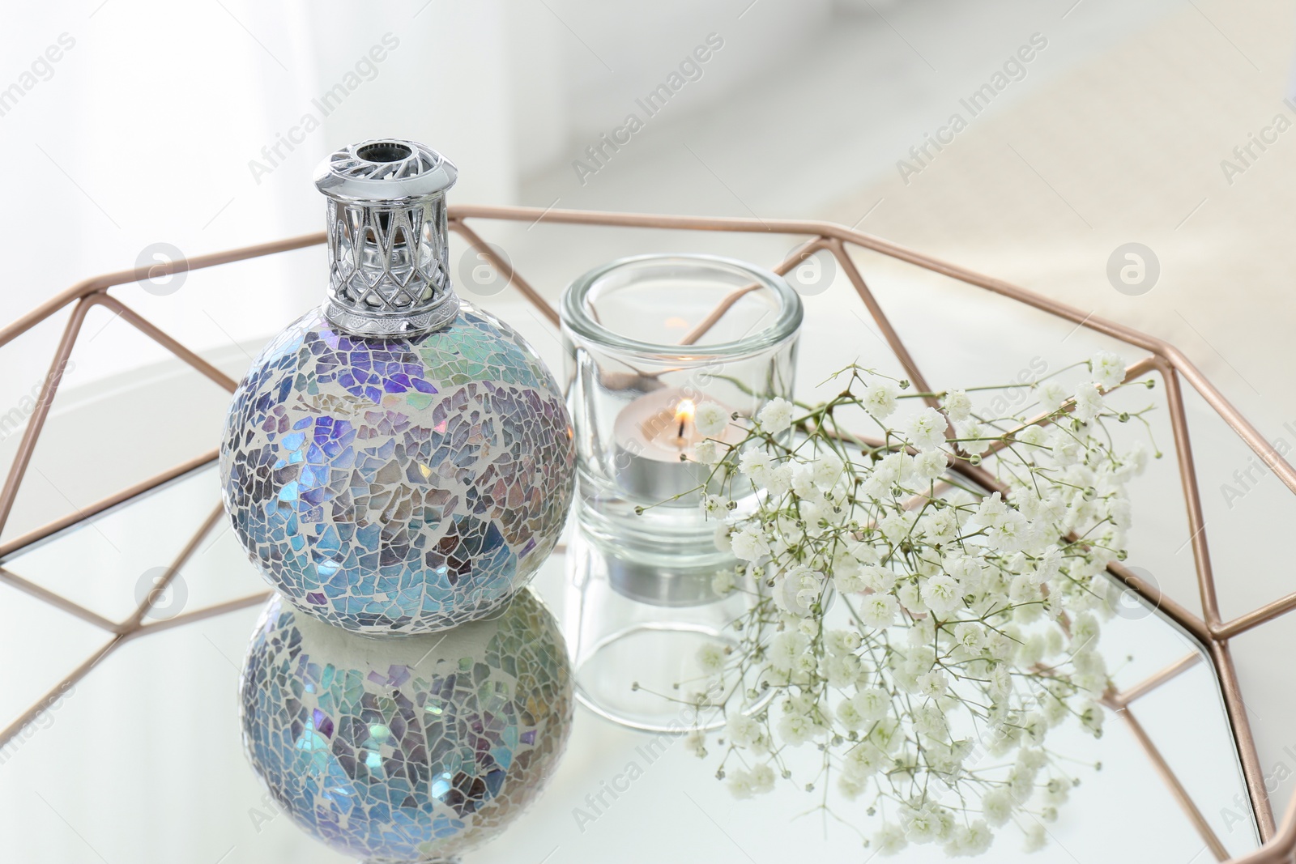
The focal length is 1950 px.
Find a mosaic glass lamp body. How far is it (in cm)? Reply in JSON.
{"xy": [395, 425], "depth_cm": 48.9}
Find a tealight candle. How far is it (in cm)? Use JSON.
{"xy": [664, 444], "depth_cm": 57.6}
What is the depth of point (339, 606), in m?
0.502
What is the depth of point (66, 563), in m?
0.597
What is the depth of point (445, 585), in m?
0.500
